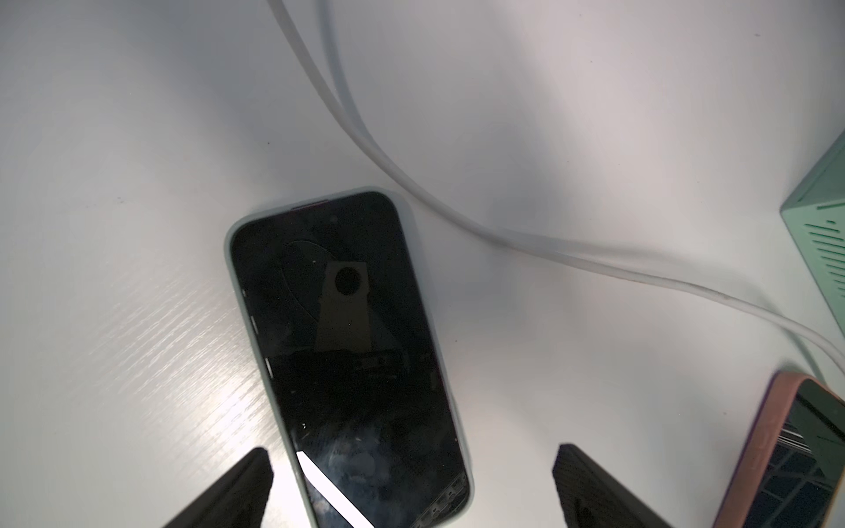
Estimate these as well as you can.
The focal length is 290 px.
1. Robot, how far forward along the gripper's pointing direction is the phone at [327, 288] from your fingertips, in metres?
around 0.047m
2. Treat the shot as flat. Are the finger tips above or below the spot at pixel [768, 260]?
below
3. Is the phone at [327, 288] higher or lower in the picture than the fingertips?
higher
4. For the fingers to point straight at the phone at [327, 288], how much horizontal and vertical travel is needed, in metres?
left by 0.036m, up by 0.030m
